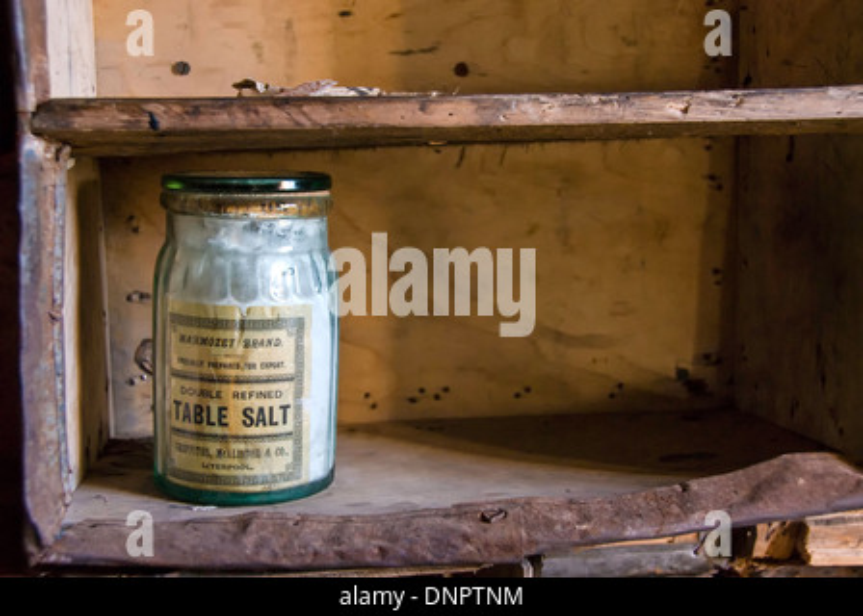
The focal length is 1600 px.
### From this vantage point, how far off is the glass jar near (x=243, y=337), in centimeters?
That's 82.2 centimeters.

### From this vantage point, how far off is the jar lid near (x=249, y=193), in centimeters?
That's 82.2 centimeters.

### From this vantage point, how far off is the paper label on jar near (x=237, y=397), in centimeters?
That's 82.5 centimeters.

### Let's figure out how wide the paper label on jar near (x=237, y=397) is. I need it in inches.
Just about 2.8 inches.

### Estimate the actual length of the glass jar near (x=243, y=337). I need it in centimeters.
About 17.0 centimeters, I think.

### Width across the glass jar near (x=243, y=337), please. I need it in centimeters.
9.4 centimeters or so.

